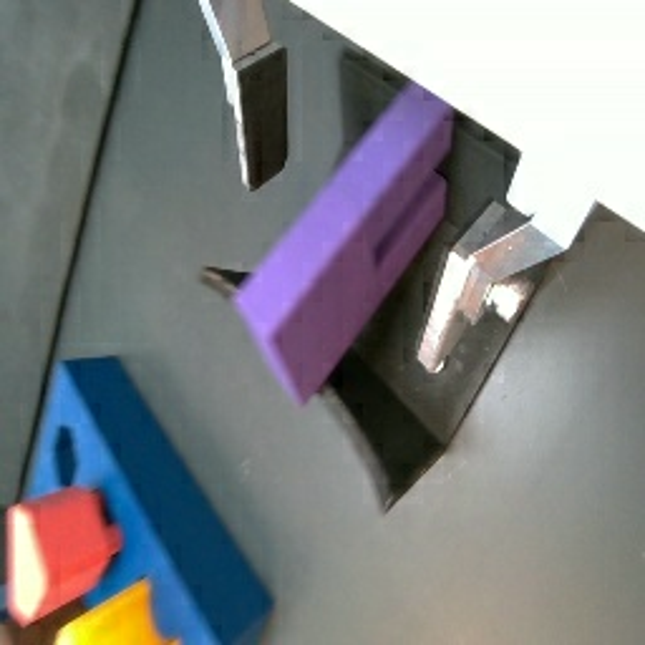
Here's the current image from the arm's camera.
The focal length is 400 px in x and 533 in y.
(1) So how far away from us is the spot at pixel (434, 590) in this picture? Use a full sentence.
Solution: The distance from the camera to the spot at pixel (434, 590) is 20.7 cm.
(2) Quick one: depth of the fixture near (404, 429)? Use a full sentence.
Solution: From where the picture was taken, the fixture near (404, 429) is about 18.4 cm away.
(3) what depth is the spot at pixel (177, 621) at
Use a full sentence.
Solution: The camera sees the spot at pixel (177, 621) at a depth of 24.6 cm.
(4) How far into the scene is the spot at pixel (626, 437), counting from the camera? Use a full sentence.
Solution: The z-distance from the camera to the spot at pixel (626, 437) is 16.3 cm.
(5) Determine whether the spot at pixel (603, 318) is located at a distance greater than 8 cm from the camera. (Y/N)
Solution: Y
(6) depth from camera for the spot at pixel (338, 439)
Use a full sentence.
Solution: From the lens, the spot at pixel (338, 439) is about 23.9 cm away.
